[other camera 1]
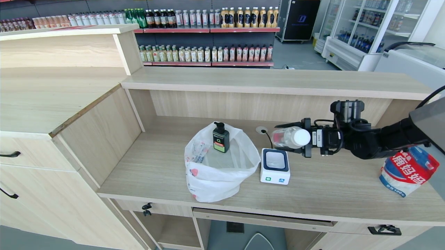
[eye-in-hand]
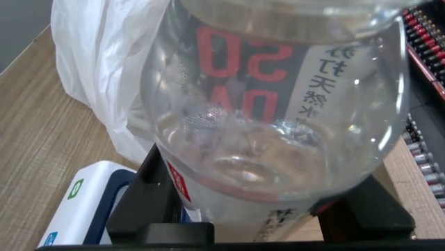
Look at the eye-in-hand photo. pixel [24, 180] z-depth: 7.9 in
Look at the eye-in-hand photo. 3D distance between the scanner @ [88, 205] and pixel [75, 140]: 3.7 in
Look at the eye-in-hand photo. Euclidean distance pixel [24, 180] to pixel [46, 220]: 1.6 in
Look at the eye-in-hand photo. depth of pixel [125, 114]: 8.8 in
